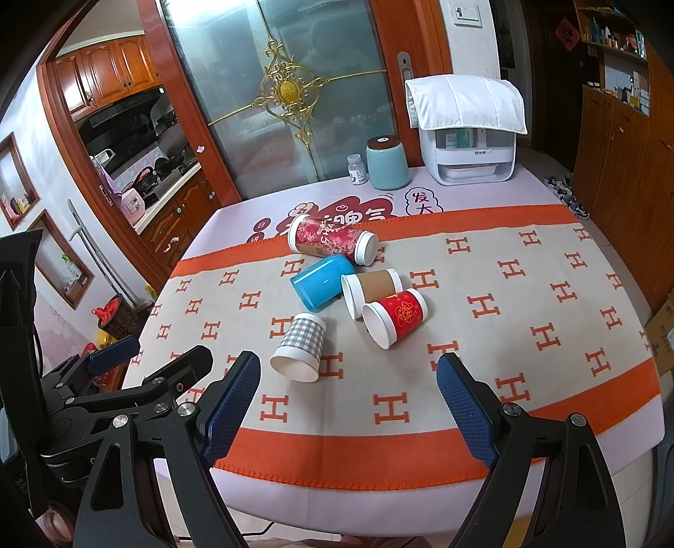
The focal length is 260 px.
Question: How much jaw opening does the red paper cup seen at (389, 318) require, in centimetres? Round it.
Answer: 6

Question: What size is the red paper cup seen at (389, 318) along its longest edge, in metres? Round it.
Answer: 0.10

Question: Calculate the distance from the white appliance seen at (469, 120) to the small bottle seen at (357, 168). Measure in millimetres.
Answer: 357

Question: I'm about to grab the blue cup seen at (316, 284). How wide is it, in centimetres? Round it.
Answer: 6

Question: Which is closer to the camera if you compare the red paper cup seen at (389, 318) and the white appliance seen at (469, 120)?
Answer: red paper cup

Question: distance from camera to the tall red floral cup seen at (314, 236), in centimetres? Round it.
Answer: 50

